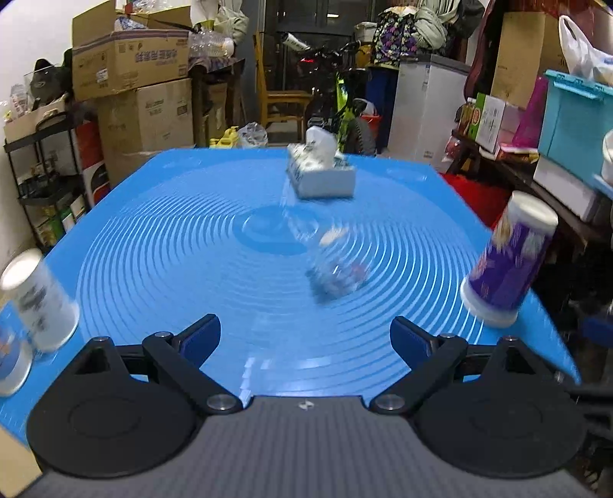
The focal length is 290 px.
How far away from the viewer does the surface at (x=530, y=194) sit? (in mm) about 636 millimeters
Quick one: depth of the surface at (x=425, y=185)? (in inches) about 20.9 inches
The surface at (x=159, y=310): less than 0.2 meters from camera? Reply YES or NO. NO
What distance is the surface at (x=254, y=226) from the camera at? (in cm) about 37.1 centimeters
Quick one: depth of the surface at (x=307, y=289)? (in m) about 0.284 meters
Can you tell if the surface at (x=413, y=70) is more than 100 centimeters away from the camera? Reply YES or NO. YES
